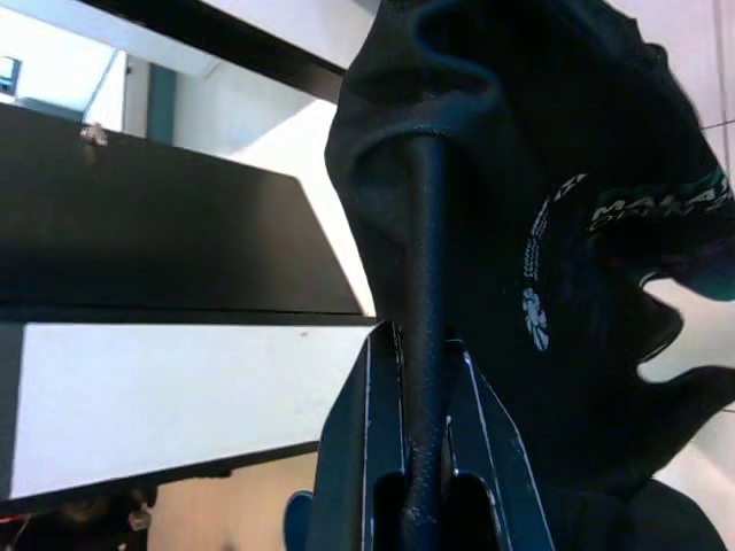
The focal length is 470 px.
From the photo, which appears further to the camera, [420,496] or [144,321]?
[144,321]

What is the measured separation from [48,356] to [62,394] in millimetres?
75

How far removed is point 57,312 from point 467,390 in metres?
1.006

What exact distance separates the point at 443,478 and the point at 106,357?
3.266 ft

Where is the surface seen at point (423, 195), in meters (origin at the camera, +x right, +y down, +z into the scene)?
(0.012, -0.016, 0.095)

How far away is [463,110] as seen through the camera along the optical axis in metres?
0.110

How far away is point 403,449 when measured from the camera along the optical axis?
7.1 cm

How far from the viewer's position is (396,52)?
11.8cm

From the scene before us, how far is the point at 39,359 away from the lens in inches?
33.45

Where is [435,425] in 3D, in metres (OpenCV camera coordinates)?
(0.010, 0.023, 0.070)

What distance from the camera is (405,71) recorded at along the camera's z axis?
0.115 meters

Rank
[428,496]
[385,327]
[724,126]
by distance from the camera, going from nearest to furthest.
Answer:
[428,496] < [385,327] < [724,126]

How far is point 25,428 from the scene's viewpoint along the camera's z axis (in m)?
0.834

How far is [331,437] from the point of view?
3.31 inches

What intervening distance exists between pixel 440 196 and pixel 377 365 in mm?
36

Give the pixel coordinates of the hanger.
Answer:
(424, 286)

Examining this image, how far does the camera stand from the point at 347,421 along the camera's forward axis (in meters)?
0.077
